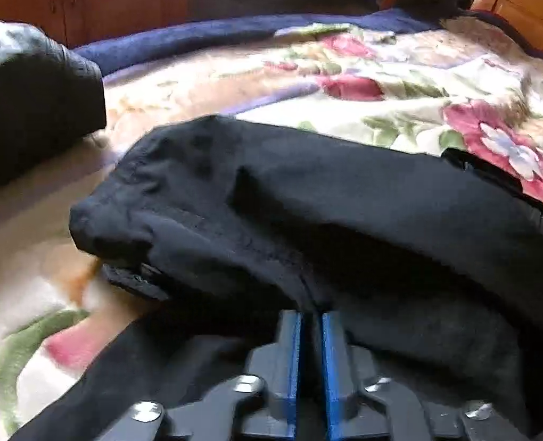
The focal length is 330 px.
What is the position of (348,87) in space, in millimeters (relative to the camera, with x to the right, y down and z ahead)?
(86, -155, 355)

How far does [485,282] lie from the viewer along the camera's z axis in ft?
0.393

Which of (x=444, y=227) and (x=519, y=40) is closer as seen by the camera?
(x=444, y=227)

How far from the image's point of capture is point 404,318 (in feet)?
0.423

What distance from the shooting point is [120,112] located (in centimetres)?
27.5

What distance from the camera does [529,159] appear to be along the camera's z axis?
0.329 meters

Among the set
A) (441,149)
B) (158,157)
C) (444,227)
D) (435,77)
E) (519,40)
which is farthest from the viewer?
(519,40)

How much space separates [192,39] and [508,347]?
1.548 ft

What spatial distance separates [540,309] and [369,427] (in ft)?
0.376

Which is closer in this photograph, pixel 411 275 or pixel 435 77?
pixel 411 275

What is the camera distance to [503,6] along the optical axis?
0.973 meters

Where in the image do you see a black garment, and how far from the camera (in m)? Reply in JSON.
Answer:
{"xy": [340, 221], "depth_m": 0.141}

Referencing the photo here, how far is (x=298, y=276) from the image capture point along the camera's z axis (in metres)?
0.145

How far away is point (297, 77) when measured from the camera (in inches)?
13.79

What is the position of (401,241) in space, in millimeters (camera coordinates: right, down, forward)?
(54, 8, 131)

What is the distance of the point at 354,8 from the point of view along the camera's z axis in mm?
1025

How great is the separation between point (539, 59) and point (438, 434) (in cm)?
134.7

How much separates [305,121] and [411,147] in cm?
10.1
